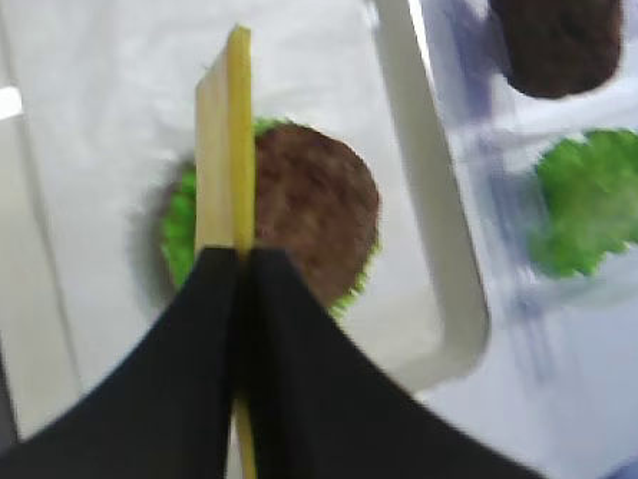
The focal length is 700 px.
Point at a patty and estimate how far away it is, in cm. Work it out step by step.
Pixel: (556, 3)
Edge pixels: (499, 23), (621, 23)
Apparent size = 621 - 499 = 122 px
Actual size ≈ 6.9 cm
Distance from the camera = focal length * actual size / apparent size = 700 * 6.9 / 122 = 39.6 cm
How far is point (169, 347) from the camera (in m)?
0.084
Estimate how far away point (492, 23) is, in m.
0.427
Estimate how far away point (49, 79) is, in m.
0.337
